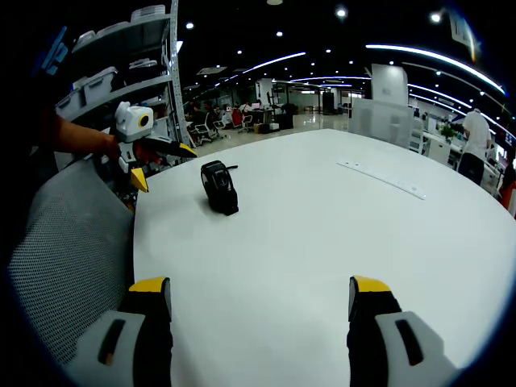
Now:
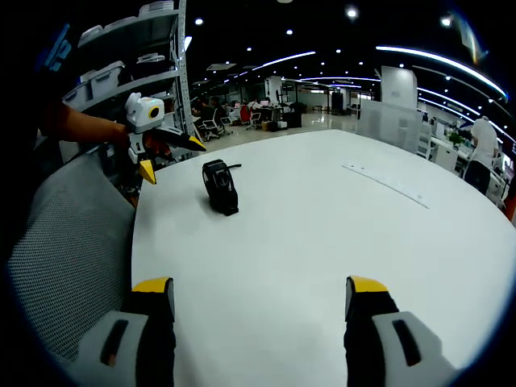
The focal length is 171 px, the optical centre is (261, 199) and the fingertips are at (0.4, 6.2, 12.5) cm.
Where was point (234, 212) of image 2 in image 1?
[234, 212]
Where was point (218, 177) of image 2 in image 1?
[217, 178]
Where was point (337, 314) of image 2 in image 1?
[340, 314]
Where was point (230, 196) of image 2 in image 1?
[230, 196]
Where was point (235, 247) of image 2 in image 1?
[236, 246]
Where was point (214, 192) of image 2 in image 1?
[214, 192]
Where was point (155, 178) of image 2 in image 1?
[147, 186]
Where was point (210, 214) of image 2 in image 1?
[210, 214]
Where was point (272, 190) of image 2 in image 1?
[271, 189]
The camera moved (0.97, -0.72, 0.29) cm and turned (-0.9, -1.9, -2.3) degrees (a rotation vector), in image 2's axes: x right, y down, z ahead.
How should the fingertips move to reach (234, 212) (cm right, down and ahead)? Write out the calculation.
In image 1: (234, 212)
Lens distortion: small
With the camera's turn undone = (234, 212) rotated by (0.9, 1.9, 2.3) degrees = (239, 208)
Disparity in x = 239 - 234 = 5 px, too small to triangulate
Estimated depth ≈ 31.4 cm
Right of the camera = (x - centre x) · depth / focal length = (234 - 261) · 31.4 / 171 = -5.0 cm
Down from the camera = (y - centre y) · depth / focal length = (212 - 199) · 31.4 / 171 = 2.4 cm
Offset = (right, down, depth) - fingertips = (-5.0, 2.4, 31.4) - (0.4, 6.2, 12.5) = (-5.4, -3.8, 18.9) cm
Would closing now pinch that exact spot? no
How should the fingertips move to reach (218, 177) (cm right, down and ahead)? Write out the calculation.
In image 1: (217, 178)
Lens distortion: small
With the camera's turn undone = (217, 178) rotated by (0.9, 1.9, 2.3) degrees = (224, 174)
Disparity in x = 224 - 218 = 6 px, too small to triangulate
Estimated depth ≈ 29.9 cm
Right of the camera ≈ -7.8 cm
Down from the camera ≈ -3.9 cm
Offset = (right, down, depth) - fingertips = (-7.8, -3.9, 29.9) - (0.4, 6.2, 12.5) = (-8.2, -10.1, 17.4) cm
Would closing now pinch that exact spot? no
